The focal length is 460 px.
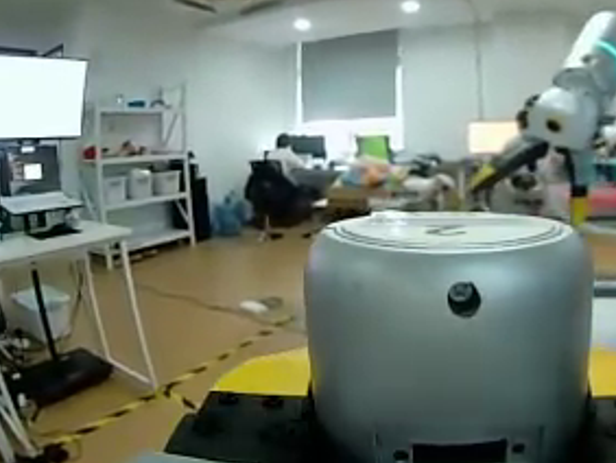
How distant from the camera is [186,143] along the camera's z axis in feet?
16.29

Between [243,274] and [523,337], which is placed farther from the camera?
[243,274]

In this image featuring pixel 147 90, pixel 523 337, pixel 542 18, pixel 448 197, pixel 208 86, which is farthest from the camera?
pixel 208 86

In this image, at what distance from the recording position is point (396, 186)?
2481 mm

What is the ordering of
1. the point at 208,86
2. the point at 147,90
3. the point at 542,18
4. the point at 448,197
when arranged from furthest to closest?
the point at 208,86
the point at 147,90
the point at 542,18
the point at 448,197

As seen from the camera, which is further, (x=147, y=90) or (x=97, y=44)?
(x=147, y=90)

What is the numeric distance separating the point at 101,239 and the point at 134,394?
742mm

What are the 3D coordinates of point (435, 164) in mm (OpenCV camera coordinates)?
(1402, -731, 4916)

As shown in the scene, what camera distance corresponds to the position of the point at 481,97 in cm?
469.2

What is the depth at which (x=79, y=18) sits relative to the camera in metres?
4.11

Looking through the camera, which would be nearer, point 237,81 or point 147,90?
point 147,90

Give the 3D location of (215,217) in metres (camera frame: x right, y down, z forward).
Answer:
(-1.134, -0.140, 5.555)

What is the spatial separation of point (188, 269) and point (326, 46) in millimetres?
3288

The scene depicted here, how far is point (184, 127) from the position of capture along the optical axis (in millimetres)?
4936

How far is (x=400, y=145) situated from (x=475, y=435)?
540.2cm

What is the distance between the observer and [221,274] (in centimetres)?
387.1

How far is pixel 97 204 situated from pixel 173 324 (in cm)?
209.6

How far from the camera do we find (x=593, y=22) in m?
0.59

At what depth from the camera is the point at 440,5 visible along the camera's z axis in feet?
14.08

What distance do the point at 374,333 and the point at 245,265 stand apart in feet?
13.51

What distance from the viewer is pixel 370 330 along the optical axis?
73mm

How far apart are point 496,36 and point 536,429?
5310mm

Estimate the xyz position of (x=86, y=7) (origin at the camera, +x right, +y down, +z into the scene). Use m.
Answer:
(-2.548, -2.129, 4.134)
